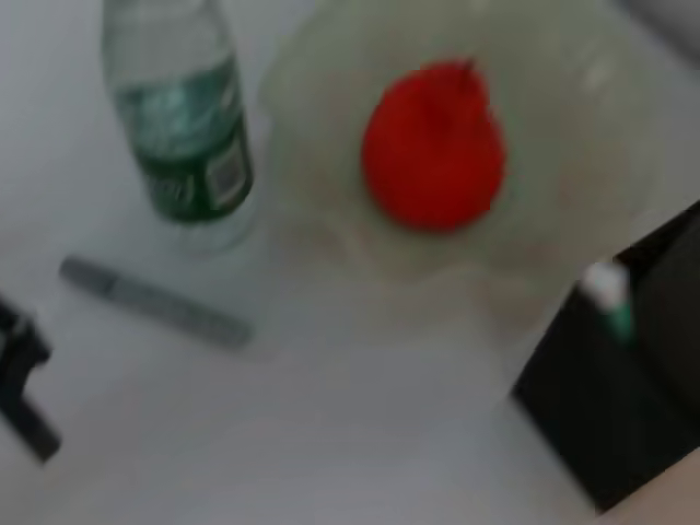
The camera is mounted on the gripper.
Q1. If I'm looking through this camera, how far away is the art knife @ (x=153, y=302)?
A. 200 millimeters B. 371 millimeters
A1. B

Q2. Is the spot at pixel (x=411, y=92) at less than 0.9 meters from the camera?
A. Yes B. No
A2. A

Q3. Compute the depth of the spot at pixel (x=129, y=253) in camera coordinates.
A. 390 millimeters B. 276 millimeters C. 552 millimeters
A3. A

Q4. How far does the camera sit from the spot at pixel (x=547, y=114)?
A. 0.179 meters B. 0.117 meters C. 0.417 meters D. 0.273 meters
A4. C

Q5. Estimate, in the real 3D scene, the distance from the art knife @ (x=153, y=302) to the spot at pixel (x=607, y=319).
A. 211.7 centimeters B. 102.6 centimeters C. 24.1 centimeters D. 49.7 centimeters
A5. C

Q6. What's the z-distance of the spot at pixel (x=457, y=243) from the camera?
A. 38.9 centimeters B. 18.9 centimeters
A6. A

